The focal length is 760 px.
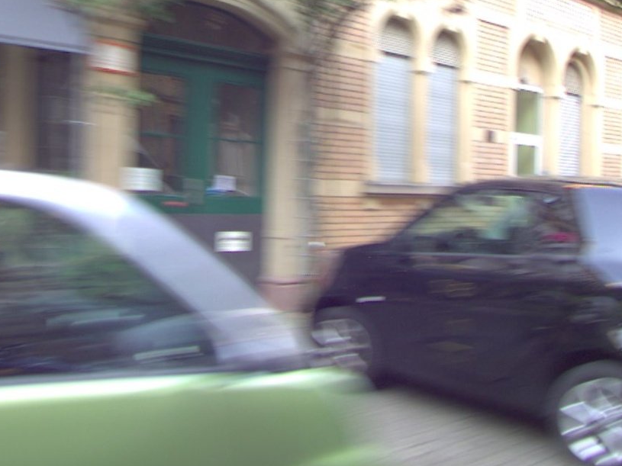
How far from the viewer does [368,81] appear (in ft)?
30.8

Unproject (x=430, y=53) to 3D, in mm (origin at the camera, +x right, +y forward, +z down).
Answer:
(1619, 10518, -2383)

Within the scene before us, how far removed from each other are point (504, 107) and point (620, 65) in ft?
13.5

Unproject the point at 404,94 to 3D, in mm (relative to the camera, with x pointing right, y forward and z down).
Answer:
(1219, 10193, -1785)

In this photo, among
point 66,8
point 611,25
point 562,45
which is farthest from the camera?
point 611,25

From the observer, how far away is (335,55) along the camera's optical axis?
8622 millimetres

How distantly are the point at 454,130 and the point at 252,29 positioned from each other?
12.3 ft

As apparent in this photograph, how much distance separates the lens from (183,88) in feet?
24.6

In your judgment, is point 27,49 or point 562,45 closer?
point 27,49

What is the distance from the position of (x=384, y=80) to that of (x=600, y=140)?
5.88 meters

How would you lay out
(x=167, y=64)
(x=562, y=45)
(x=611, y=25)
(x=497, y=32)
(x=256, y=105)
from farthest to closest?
(x=611, y=25), (x=562, y=45), (x=497, y=32), (x=256, y=105), (x=167, y=64)

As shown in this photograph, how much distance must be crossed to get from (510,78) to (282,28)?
15.9 ft

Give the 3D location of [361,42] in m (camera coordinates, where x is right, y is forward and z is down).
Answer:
(0.60, 9.23, -2.23)

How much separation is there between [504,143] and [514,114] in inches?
18.4

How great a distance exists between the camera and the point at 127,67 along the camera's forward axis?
6.72m

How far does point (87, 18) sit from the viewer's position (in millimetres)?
6279

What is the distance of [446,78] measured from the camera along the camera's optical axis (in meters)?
10.9

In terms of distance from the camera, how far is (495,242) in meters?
5.12

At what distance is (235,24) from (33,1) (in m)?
3.76

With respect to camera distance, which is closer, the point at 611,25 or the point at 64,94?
the point at 64,94

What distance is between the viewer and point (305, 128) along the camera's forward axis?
8.45 meters

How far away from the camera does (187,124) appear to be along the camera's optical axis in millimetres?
7556

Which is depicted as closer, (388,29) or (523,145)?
(388,29)
